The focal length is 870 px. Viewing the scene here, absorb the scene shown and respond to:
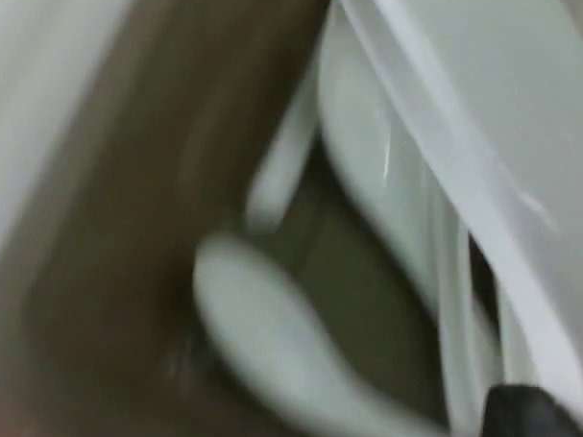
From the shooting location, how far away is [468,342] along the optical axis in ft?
0.894

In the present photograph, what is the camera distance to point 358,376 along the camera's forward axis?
0.935 feet

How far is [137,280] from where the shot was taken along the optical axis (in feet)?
0.917

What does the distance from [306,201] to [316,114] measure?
0.109 ft

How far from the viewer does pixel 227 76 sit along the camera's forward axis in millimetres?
311

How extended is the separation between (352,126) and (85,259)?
0.105 metres

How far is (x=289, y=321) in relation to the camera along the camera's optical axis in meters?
0.278

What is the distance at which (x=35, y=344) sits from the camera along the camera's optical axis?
21.8 centimetres

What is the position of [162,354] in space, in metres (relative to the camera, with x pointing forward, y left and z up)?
(0.281, 0.042, -0.044)

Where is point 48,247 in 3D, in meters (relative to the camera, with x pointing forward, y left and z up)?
(0.233, 0.066, -0.008)

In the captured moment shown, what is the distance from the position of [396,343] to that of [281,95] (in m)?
0.101

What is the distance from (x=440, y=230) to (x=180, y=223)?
0.088m

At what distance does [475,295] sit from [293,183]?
7.6 centimetres

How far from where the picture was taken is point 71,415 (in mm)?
206

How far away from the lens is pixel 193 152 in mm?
304

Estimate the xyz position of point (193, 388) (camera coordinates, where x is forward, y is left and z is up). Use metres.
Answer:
(0.279, 0.032, -0.055)

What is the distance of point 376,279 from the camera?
0.984 ft

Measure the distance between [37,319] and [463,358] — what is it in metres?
0.132
